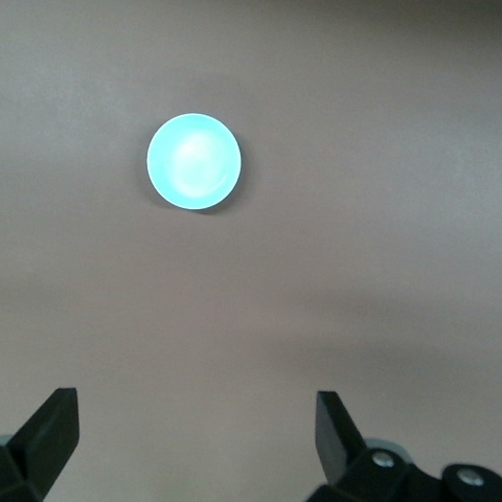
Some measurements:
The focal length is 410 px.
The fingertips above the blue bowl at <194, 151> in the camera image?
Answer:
No.
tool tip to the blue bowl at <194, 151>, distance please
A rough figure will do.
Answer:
17 inches.
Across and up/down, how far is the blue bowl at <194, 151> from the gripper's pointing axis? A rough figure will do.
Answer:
1 inch to the left; 6 inches up.
